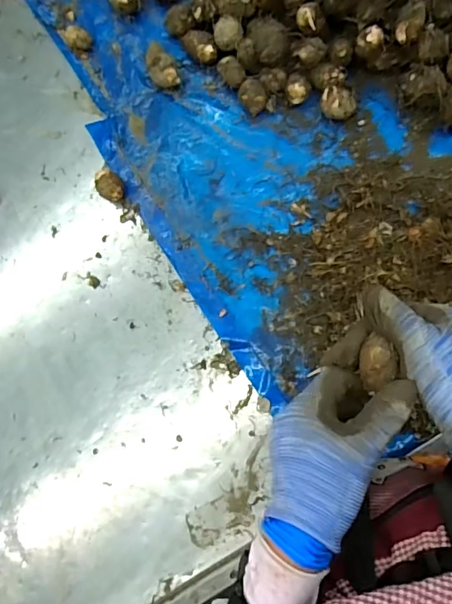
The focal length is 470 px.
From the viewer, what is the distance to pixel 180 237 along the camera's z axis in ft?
1.95

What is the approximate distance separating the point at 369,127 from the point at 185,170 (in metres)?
0.23

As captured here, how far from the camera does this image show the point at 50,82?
2.120 feet

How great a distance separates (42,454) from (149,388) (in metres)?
0.16

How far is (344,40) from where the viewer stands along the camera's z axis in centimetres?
54.6

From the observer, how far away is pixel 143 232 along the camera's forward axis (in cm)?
60.5

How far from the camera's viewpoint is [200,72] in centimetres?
61.4

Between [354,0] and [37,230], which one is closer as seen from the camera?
[354,0]

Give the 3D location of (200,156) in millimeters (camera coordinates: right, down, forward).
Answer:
(-32, -187, 605)

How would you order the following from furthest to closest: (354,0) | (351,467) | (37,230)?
1. (37,230)
2. (354,0)
3. (351,467)

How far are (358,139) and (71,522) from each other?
583mm

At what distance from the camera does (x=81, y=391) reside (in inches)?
23.39

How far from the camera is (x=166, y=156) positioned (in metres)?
0.61

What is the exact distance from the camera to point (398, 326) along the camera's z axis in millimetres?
342

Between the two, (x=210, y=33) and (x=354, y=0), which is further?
(x=210, y=33)

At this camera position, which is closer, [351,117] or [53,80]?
[351,117]

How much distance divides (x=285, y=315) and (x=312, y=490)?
0.26 meters

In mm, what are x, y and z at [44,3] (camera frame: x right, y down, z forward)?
(-253, -416, 657)

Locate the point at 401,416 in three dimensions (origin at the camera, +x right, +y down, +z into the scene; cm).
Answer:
(12.2, 7.9, 32.8)

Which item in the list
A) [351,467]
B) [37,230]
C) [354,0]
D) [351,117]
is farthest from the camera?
[37,230]

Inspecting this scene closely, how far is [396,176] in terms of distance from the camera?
0.56m

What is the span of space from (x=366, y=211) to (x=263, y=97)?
18.8cm

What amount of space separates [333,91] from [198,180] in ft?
0.63
